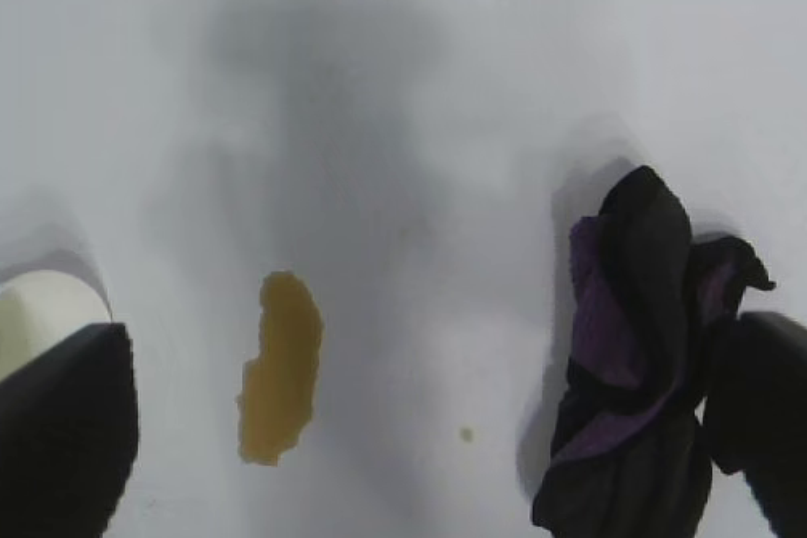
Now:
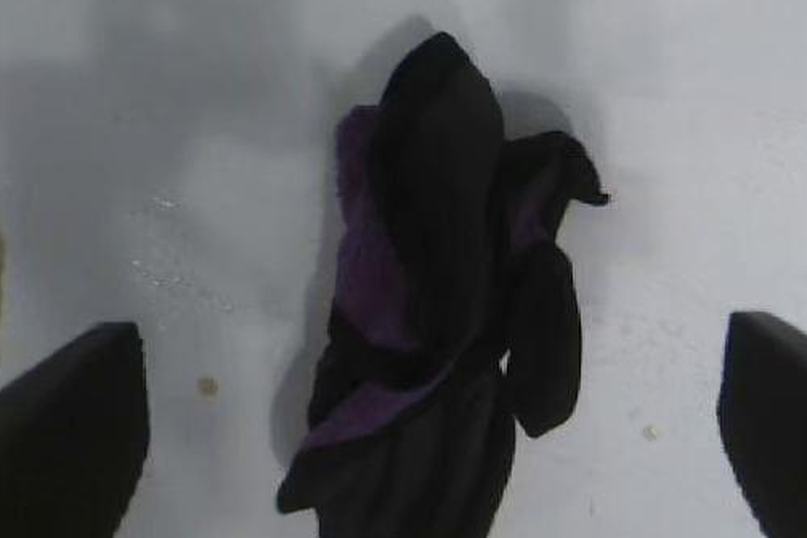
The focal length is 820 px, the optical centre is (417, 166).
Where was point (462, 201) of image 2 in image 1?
[666, 281]
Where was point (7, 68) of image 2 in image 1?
[330, 201]
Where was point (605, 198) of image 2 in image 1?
[773, 285]
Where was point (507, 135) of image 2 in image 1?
[694, 239]
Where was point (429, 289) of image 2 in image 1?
[645, 342]
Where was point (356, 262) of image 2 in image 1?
[590, 326]
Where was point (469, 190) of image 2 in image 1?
[670, 273]
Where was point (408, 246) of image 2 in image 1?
[629, 311]
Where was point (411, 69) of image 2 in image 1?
[624, 193]
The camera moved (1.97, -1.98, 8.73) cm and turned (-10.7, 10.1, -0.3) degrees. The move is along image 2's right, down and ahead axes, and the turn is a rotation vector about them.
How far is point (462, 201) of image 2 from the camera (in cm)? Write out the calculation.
In image 1: (666, 281)
Lens distortion: small
Corrected for the turn = (666, 281) rotated by (10.7, -10.1, 0.3) degrees = (513, 126)
Disparity in y = 126 − 201 = -75 px
Pixels from centre = 126 − 166 = -40 px
Depth = (focal length × move down − pixels from centre × move ahead) / disparity = (820 × (-1.98) − (-40) × 8.73) / (-75) = (-1623.6 − (-349.2)) / (-75) = -1274.4 / (-75) = 17.0 cm
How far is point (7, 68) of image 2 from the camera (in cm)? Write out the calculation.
In image 1: (330, 201)
Lens distortion: small
Corrected for the turn = (330, 201) rotated by (10.7, -10.1, 0.3) degrees = (178, 44)
Disparity in x = 178 − 7 = 171 px
Pixels from centre = 178 − 417 = -239 px
Depth = (focal length × move right − pixels from centre × move ahead) / disparity = (820 × 1.97 − (-239) × 8.73) / 171 = (1615.4 − (-2086.47)) / 171 = 3701.87 / 171 = 21.6 cm
